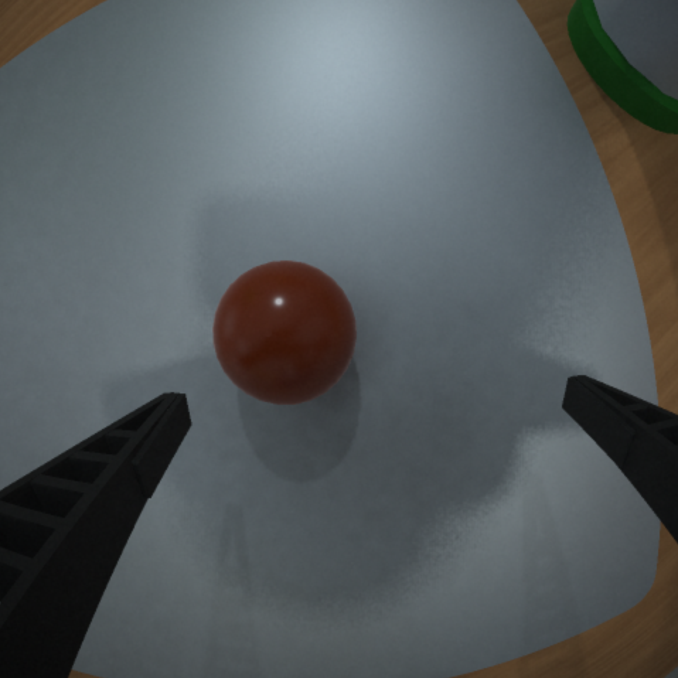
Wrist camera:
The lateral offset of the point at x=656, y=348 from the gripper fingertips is 12cm right.
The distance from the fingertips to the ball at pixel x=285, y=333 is 3cm.
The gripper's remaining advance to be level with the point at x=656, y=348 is 3cm.
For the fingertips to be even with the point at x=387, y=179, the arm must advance 6cm.
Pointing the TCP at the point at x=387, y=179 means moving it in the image up.
